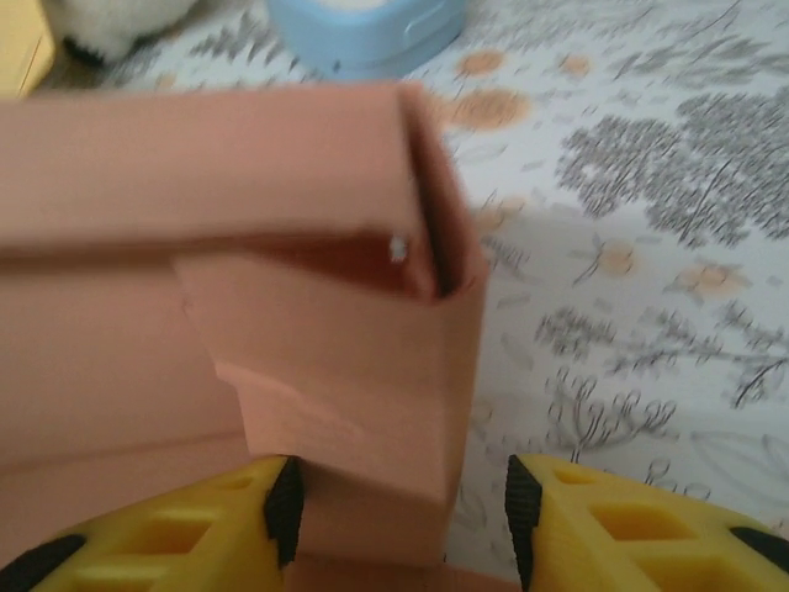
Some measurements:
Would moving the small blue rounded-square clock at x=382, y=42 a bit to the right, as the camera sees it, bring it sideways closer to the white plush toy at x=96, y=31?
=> no
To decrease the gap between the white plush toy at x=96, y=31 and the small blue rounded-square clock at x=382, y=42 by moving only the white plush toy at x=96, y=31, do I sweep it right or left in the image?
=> right
